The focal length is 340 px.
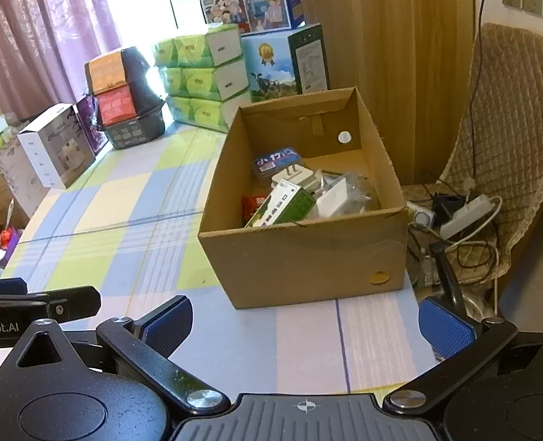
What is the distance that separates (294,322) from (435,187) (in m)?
0.803

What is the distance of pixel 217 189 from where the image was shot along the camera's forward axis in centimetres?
43.0

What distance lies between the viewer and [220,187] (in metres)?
0.449

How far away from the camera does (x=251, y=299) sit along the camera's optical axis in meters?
0.415

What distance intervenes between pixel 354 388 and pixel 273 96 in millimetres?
681

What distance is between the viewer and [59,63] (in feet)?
4.997

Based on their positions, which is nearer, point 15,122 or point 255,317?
point 255,317

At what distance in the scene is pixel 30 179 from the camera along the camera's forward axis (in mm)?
1347

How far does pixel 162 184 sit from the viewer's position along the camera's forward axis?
71.2cm

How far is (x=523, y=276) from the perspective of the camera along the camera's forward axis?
81.0 centimetres

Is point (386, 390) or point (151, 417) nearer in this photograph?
point (151, 417)

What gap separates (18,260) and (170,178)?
16.40 inches

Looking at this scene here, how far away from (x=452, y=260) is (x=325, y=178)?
474 mm

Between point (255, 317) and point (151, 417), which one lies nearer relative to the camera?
point (151, 417)

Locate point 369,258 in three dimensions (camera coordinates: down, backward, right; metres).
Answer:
(0.041, -0.360, 0.105)

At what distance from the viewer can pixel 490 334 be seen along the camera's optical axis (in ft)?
0.243

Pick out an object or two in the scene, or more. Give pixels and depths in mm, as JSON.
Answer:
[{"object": "blue packet", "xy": [278, 164], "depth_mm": 606}, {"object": "power strip", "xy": [466, 215], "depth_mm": 766}, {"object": "chair", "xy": [520, 136], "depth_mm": 624}]

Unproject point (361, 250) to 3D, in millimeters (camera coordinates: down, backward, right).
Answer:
(32, -351, 93)
